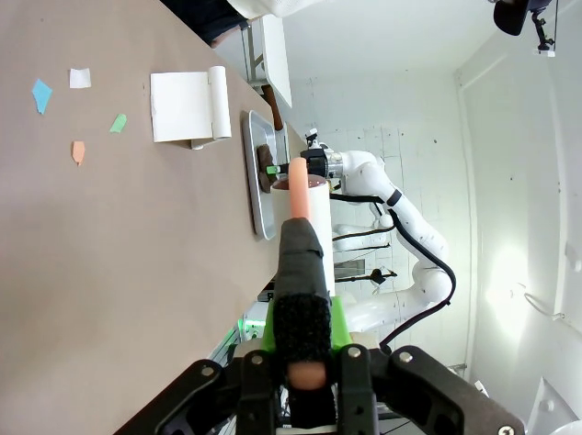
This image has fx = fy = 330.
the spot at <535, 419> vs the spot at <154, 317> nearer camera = the spot at <154, 317>
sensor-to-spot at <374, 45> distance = 3.1 m
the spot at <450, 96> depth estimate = 3.6 m
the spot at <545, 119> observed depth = 1.8 m
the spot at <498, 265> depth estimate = 2.9 m
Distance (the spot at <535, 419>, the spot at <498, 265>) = 1.6 m
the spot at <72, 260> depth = 0.3 m
